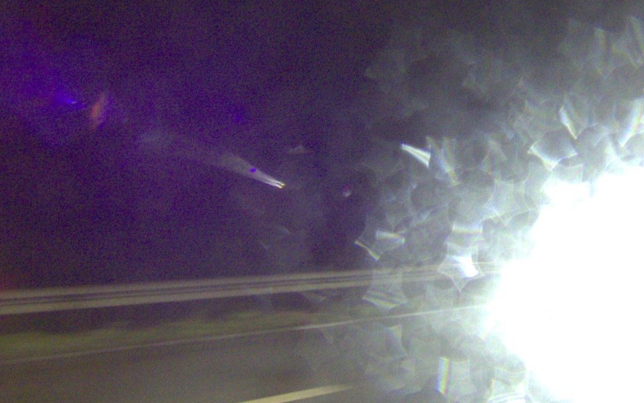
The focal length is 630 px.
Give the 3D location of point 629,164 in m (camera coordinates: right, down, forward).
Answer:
(11.89, -1.38, 23.13)

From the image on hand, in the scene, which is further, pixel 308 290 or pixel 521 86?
pixel 521 86

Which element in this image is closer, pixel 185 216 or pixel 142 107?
pixel 185 216

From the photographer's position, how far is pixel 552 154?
2245 cm

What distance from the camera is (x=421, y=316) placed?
37.1ft

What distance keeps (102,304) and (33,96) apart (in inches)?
1018

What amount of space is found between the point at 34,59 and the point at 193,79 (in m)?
9.13

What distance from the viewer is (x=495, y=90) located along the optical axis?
2658cm

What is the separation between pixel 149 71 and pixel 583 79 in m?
19.2

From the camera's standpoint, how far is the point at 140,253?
1479 cm

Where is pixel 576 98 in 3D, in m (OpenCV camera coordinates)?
(10.07, -3.93, 23.95)

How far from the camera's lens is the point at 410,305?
37.5 ft

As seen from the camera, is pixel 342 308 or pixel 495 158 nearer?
pixel 342 308

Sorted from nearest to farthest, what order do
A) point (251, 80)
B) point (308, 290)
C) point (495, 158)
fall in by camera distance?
point (308, 290) → point (495, 158) → point (251, 80)

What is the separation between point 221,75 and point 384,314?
70.2 feet

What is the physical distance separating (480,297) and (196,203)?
9.20 metres

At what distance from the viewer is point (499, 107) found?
26494 millimetres

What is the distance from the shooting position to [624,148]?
80.5 ft

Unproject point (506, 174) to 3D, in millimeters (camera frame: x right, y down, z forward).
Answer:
(6569, -939, 21657)

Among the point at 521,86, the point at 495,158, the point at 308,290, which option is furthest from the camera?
the point at 521,86

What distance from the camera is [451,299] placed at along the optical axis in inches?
474

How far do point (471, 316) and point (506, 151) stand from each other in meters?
10.8

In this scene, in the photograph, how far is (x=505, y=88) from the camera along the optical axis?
30658 mm
